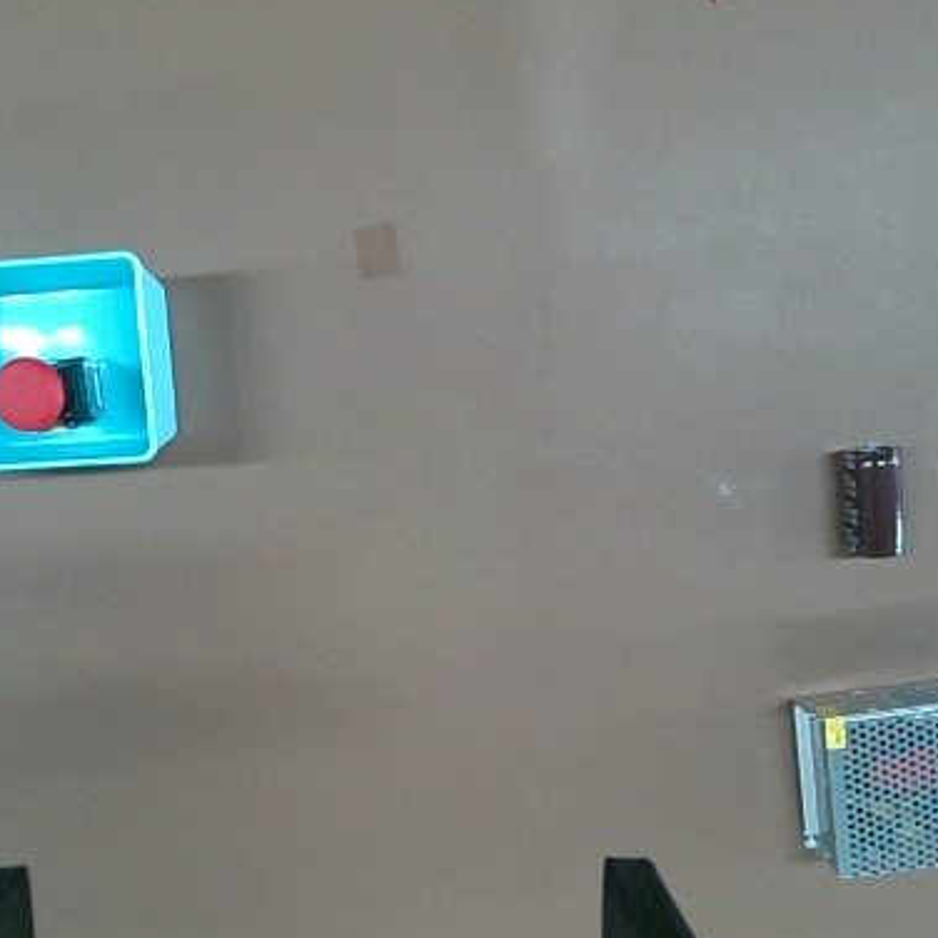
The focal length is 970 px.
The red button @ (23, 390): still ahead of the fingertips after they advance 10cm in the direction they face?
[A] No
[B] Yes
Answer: [B]
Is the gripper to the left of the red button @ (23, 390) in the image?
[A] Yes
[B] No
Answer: [B]
